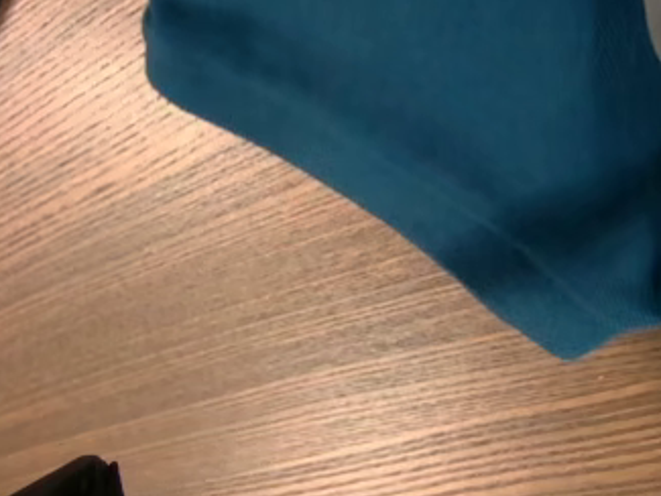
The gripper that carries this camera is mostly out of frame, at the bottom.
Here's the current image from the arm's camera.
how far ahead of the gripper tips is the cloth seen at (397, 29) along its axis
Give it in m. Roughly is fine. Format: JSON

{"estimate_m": 0.10}

